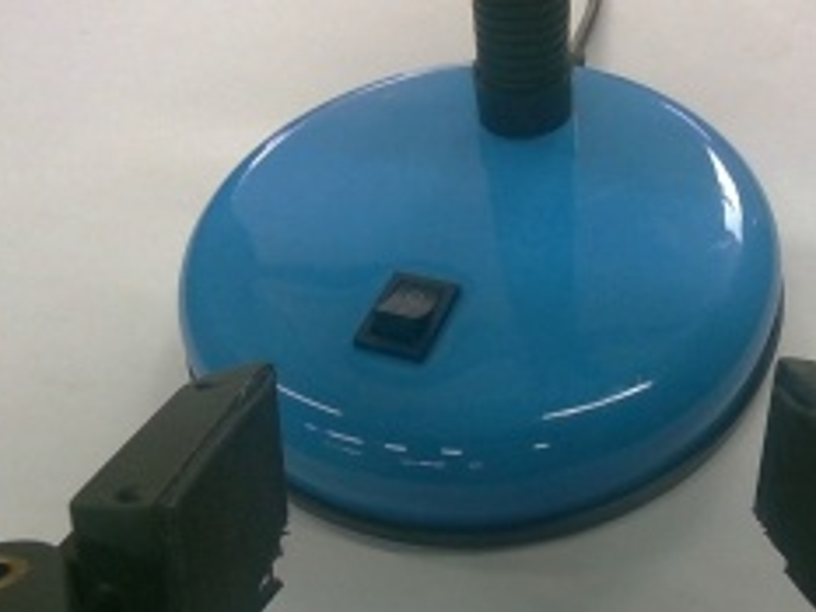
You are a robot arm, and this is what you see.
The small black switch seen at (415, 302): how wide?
0.5 in
